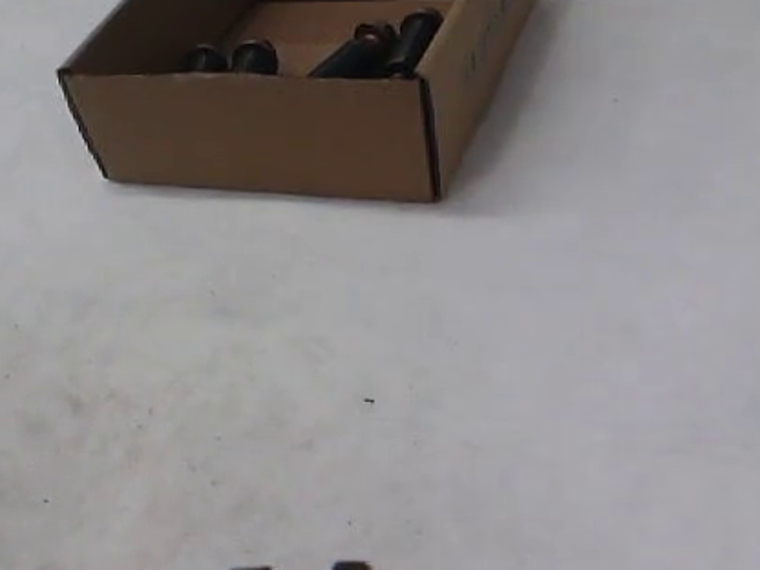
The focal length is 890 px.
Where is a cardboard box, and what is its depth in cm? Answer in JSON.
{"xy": [249, 134], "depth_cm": 33.0}
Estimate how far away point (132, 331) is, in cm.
31.5
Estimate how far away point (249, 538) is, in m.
0.246
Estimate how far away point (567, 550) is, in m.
0.223
